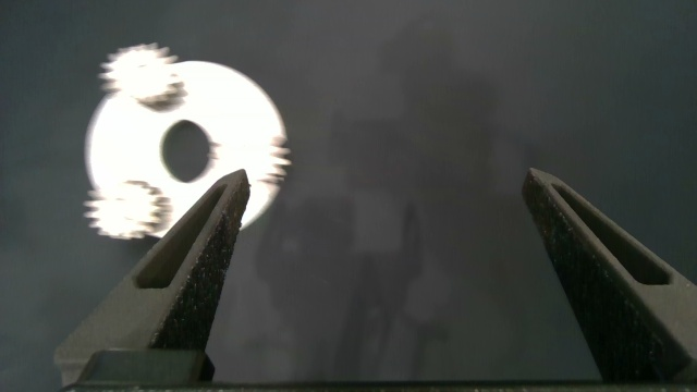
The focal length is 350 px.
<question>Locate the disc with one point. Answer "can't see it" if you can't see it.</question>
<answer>x=235, y=109</answer>
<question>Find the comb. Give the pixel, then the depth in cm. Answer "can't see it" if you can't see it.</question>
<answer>can't see it</answer>
